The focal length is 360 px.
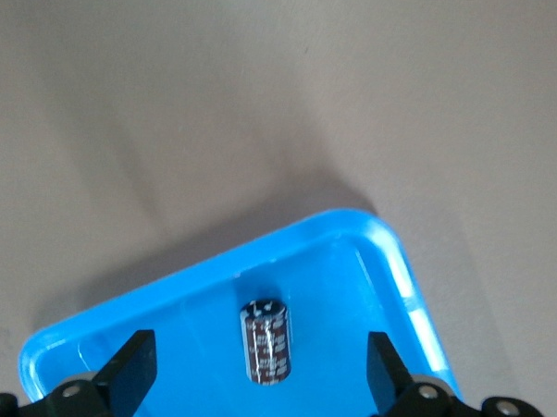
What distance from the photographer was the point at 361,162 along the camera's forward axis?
0.222 meters

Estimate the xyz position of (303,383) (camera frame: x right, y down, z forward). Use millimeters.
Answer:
(18, 125, 253)

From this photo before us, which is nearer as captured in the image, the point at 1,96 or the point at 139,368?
the point at 139,368

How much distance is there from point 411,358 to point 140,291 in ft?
0.580

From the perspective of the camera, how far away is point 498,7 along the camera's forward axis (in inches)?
7.85

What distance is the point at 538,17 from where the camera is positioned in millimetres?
199

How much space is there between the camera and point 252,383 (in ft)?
0.840

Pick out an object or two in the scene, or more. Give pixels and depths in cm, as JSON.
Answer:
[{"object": "capacitor", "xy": [267, 342], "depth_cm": 21.8}, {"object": "tray", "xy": [355, 268], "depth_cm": 23.2}]

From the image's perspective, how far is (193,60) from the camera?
21.8 centimetres

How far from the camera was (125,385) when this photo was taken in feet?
0.402

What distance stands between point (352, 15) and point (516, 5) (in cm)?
9.1

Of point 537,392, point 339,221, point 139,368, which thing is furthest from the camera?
point 537,392

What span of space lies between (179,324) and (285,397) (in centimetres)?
9.3

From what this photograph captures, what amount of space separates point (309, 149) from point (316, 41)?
63 millimetres

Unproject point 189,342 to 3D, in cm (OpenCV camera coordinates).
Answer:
(-6.3, 9.5, 25.3)

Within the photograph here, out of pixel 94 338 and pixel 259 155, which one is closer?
pixel 259 155

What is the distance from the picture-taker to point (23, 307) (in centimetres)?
26.2

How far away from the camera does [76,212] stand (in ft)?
0.801
